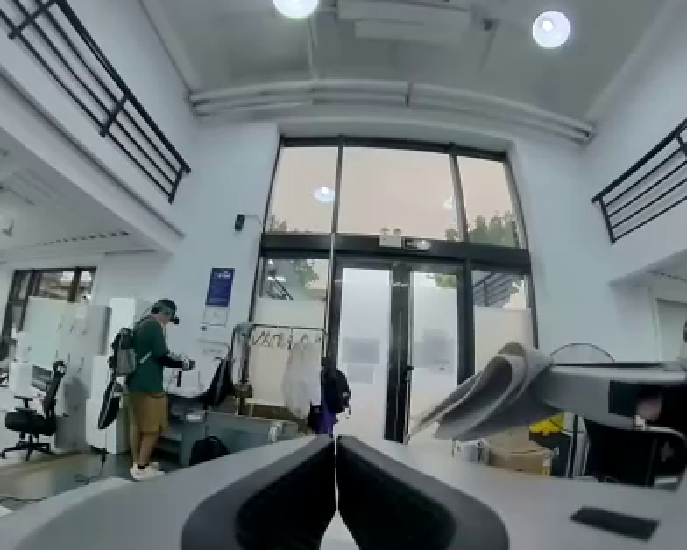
* **depth to pixel (263, 387):** 267 cm
* **pixel (467, 218) to pixel (398, 135) dist:** 166 cm
* **dist pixel (263, 387) to pixel (125, 428):** 160 cm
* **pixel (398, 135) z distance from camera:** 394 cm
* **range pixel (391, 191) to pixel (393, 282):** 136 cm
* **pixel (125, 428) distance from lens:** 199 cm
* **pixel (467, 218) camera range:** 355 cm
